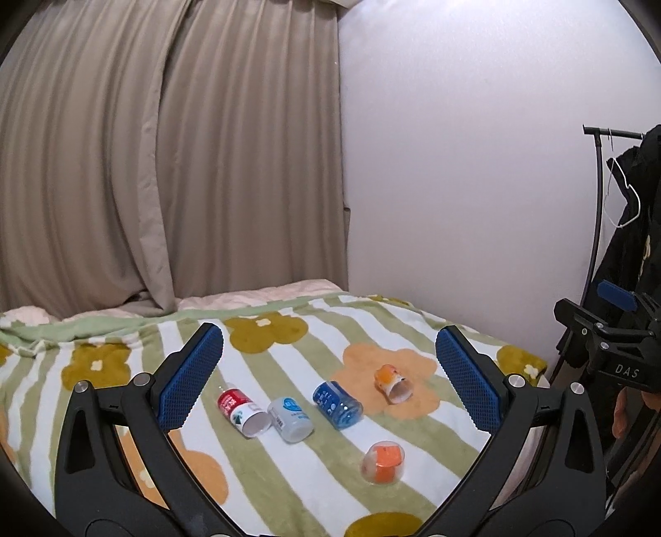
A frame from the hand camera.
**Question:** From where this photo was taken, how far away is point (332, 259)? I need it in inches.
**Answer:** about 55.4 in

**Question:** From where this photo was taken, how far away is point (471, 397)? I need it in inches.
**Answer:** about 2.9 in

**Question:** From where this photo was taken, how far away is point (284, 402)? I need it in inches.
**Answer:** about 15.8 in

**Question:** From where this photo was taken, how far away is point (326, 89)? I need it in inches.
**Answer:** about 48.7 in

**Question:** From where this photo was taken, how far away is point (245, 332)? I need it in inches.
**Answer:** about 27.5 in

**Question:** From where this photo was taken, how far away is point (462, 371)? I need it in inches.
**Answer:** about 3.2 in

